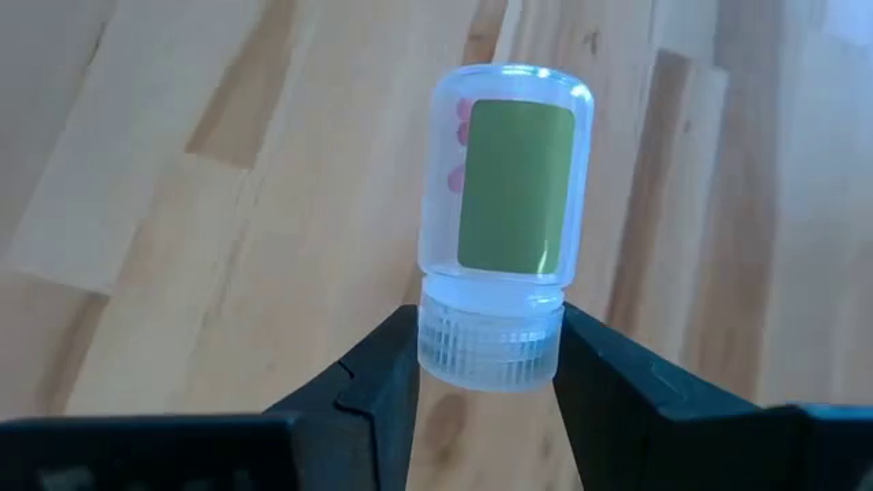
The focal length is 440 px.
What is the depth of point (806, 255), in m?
0.238
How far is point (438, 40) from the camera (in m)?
0.223
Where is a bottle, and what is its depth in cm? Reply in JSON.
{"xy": [510, 109], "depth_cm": 8.1}
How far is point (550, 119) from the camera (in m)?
0.080
